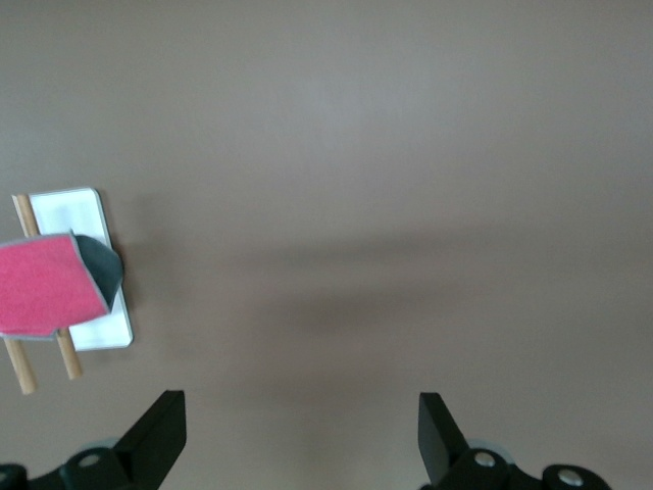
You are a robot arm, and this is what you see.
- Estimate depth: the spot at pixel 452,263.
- By my estimate, the spot at pixel 452,263 is 54.4 cm from the camera.
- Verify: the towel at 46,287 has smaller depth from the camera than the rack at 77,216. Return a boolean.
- True
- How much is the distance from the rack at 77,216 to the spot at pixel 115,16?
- The distance separating the rack at 77,216 and the spot at pixel 115,16 is roughly 27.2 cm.
